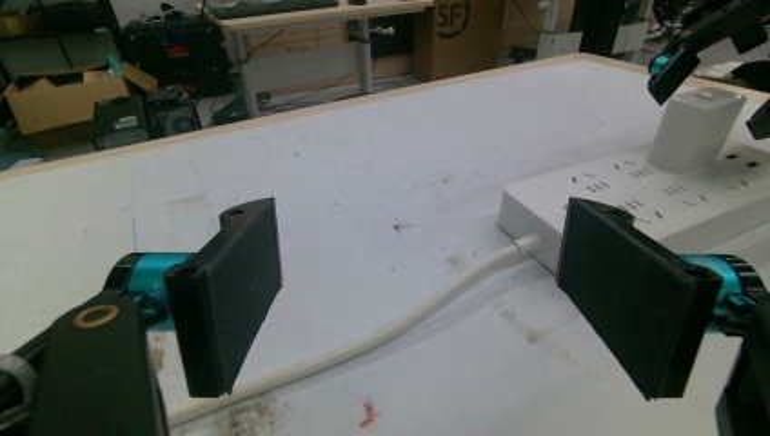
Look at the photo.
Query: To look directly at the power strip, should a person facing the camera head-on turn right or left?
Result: left
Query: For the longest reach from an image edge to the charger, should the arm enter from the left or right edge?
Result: left
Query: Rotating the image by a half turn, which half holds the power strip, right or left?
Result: left
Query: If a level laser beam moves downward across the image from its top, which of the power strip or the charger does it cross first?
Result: the charger
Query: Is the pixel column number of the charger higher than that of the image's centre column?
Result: yes
